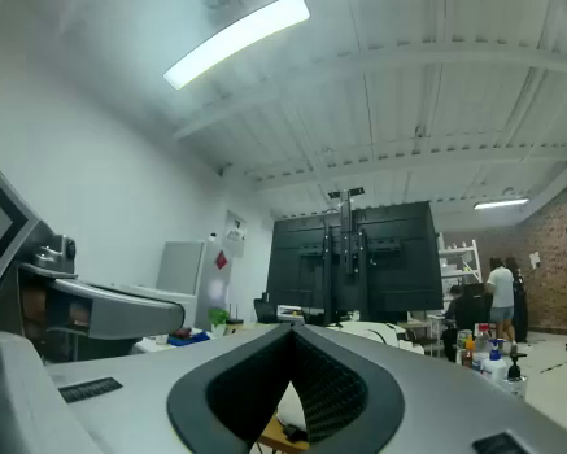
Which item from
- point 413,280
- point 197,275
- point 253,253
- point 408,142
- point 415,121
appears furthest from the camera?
point 253,253

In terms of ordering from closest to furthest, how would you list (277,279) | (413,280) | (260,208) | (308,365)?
(308,365)
(413,280)
(277,279)
(260,208)

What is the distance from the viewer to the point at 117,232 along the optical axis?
1518 mm

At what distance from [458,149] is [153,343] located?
383.5 centimetres

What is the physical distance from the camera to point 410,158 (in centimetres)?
240.8

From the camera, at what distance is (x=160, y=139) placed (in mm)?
2000

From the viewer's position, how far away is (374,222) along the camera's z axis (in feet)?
4.144

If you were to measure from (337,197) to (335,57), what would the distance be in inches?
51.64

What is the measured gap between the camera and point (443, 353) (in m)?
2.226

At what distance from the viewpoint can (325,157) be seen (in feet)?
8.894

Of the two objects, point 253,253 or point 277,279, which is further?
point 253,253

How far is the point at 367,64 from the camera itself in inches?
48.64

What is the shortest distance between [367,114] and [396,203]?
237.4 cm

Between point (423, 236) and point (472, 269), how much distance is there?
378.5 centimetres

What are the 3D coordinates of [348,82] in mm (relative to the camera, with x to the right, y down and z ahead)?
(628, -1443, 1615)

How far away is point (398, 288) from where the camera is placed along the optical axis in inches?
40.40

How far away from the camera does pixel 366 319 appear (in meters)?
0.962

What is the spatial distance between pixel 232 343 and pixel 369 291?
1.198m

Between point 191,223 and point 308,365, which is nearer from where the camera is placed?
point 308,365

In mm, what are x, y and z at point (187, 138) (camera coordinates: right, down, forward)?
(-1292, -1179, 2355)

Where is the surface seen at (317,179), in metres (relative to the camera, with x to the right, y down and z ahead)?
(0.517, -0.733, 2.934)

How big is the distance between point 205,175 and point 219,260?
1325 millimetres

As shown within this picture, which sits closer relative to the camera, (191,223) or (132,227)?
(132,227)
